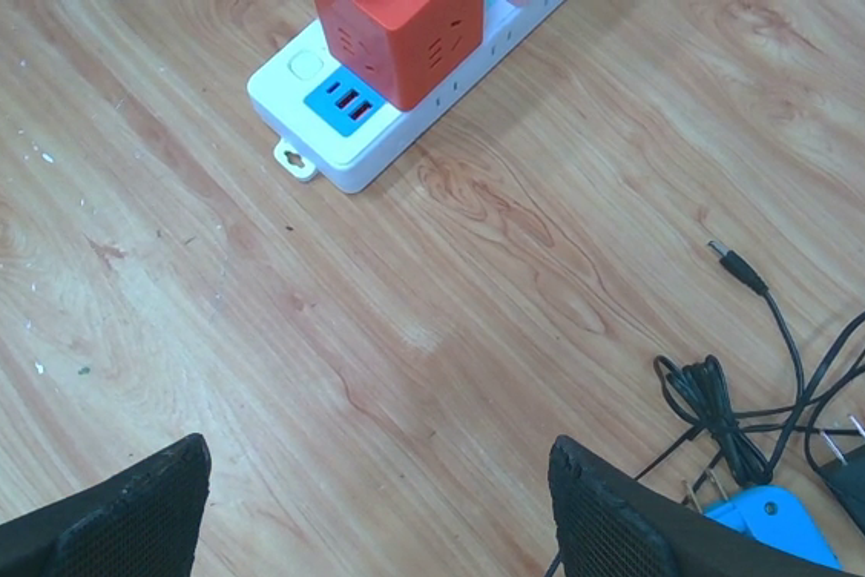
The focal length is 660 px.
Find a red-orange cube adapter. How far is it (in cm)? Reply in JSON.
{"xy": [402, 42], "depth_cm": 28.3}
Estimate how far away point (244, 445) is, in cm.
32.6
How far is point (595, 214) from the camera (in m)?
0.340
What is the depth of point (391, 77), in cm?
30.8
